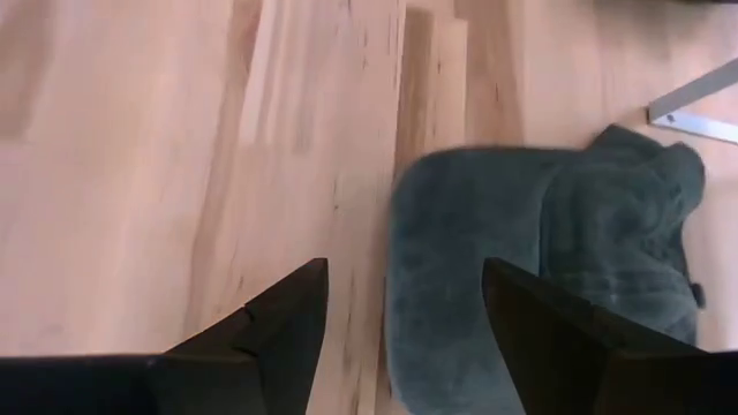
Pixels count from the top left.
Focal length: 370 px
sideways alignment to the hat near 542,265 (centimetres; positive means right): 6.8
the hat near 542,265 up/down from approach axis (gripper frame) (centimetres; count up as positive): -3.2
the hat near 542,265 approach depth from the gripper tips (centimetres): 5.8
